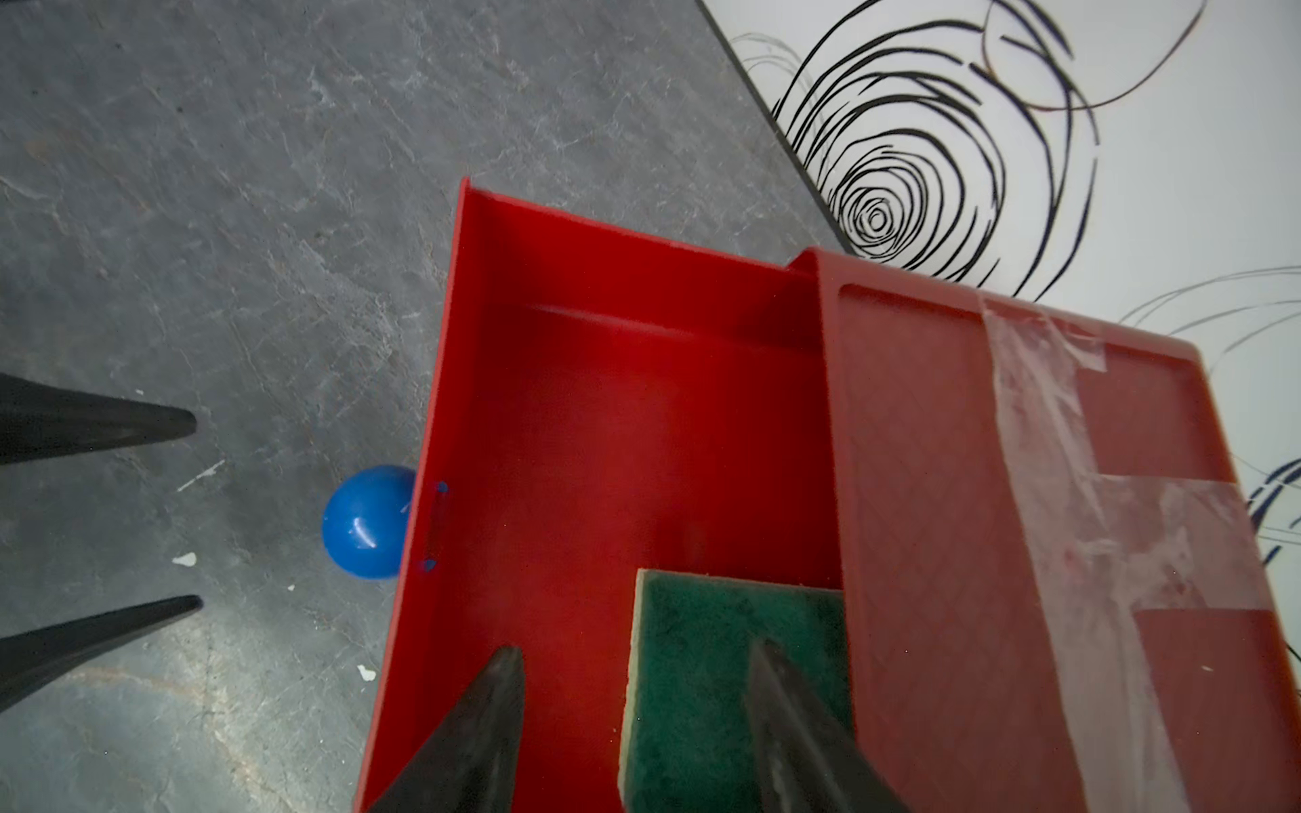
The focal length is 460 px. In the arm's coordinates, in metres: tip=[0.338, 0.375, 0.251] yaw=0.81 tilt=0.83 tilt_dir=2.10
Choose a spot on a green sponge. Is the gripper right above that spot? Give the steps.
Green sponge: pixel (698, 616)
Where the gripper would land: (575, 623)
Offset right in the image ≈ 0.041 m
Offset up in the image ≈ 0.003 m
Image right, in the arm's axes = (cos(yaw), sin(yaw)) = (cos(0.81), sin(0.81)) = (0.689, 0.724)
Image up, in the arm's axes = (-sin(yaw), cos(yaw)) = (-0.724, 0.689)
Move = offset right × image right + offset up × image up = 0.041 × (0.689, 0.724) + 0.003 × (-0.724, 0.689) = (0.026, 0.032) m
Target = tip + move = (0.338, 0.375) + (0.026, 0.032) = (0.364, 0.407) m
Distance to move = √(0.026² + 0.032²) = 0.041 m
Lined up (within 0.02 m)? 0.041 ≥ 0.02, so no
